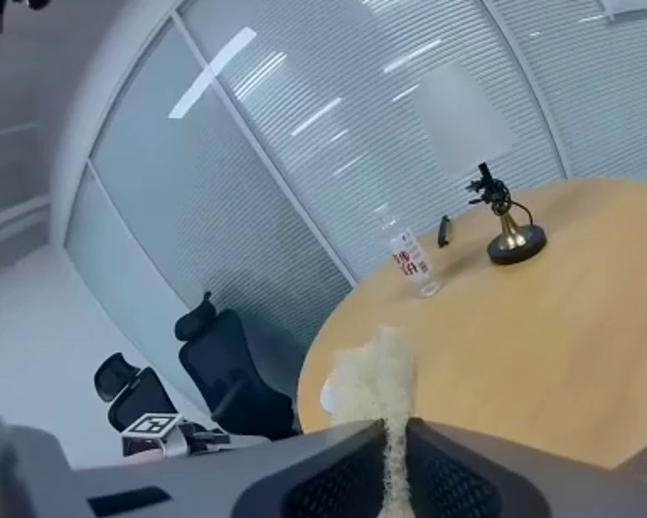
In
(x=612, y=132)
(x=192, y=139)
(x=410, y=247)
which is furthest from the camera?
(x=192, y=139)

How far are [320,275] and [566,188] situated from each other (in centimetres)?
111.9

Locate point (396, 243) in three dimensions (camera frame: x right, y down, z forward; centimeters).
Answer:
(15.1, -3.4, 52.3)

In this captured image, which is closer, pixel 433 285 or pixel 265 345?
pixel 433 285

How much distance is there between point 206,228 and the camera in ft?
4.736

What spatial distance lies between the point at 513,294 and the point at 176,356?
7.953ft

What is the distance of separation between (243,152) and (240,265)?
0.588 m

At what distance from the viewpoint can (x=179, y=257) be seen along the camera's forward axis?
1.585 meters

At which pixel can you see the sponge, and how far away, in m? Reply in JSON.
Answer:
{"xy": [378, 383], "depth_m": 0.099}

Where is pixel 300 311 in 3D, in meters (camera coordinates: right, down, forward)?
(-0.135, 0.293, 1.466)

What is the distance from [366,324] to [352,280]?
0.623 metres

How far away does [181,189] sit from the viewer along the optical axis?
1405 mm

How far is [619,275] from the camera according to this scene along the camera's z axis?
200 millimetres

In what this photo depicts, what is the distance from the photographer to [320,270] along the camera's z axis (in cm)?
132.2

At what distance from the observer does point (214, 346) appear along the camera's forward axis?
136.4 cm

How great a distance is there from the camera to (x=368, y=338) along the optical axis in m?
0.567

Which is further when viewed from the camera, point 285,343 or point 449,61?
point 285,343

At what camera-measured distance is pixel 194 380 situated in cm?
140.1
